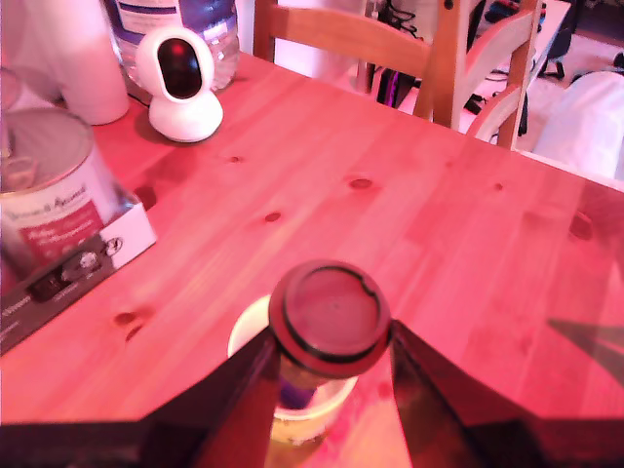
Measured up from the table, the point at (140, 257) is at zero inches.
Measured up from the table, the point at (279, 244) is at zero inches.
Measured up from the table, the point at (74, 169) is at five inches.
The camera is thirteen inches above the table.
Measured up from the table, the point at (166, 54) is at four inches.
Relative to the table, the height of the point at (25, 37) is four inches.
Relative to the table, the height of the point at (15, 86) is five inches.
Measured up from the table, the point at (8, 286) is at two inches.
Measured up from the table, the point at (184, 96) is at two inches.
